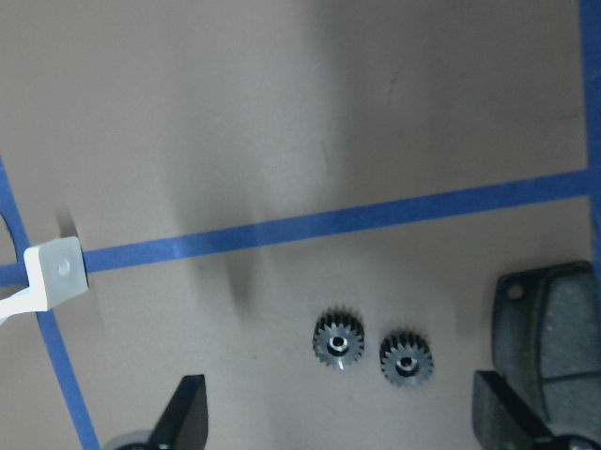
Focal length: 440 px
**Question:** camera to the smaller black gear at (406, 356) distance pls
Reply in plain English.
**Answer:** Measured from the camera, the smaller black gear at (406, 356) is 7.9 in away.

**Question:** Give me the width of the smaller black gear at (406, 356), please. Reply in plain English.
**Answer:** Side to side, the width of the smaller black gear at (406, 356) is about 0.9 in.

